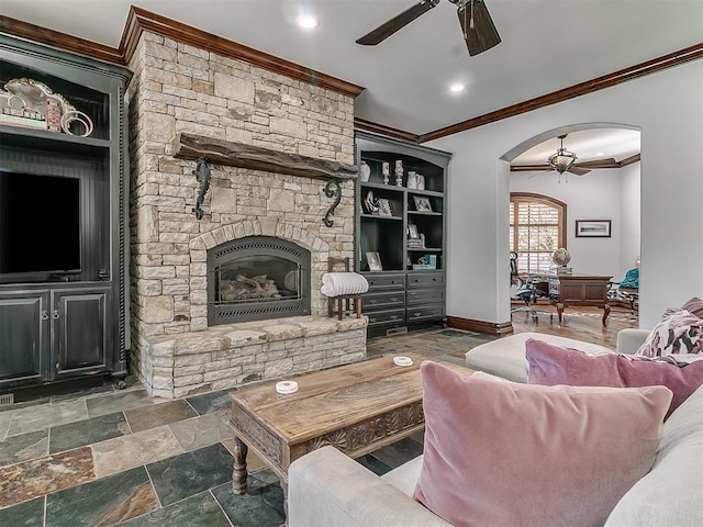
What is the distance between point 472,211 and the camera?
17.4ft

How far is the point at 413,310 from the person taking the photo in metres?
5.22

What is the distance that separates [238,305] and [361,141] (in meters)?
2.50

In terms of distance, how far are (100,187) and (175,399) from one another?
2.03m

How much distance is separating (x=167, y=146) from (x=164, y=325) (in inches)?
57.0

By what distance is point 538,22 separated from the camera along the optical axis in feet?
9.75

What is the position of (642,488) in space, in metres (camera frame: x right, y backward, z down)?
(0.47, -0.61, 0.36)

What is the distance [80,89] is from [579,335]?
6154 mm

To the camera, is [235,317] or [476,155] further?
[476,155]

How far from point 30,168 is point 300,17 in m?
2.50

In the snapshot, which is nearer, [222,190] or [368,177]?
[222,190]

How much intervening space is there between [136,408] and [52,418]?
485 millimetres

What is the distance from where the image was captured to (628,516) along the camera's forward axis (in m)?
0.57

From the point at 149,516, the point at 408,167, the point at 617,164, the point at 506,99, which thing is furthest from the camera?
the point at 617,164

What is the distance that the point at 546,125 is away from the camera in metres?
4.45

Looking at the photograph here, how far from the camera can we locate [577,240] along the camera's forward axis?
832 cm

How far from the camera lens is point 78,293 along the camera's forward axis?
285 centimetres

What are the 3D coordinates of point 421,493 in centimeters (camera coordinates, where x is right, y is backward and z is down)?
(16, -86, 52)

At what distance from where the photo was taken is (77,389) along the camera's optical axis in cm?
291

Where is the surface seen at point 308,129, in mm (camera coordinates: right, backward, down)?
(-446, -3879, -1384)

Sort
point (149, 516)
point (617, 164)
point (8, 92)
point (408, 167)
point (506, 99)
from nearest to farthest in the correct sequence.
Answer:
point (149, 516) < point (8, 92) < point (506, 99) < point (408, 167) < point (617, 164)

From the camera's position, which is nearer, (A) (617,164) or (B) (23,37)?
(B) (23,37)

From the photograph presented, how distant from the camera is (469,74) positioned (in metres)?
3.84
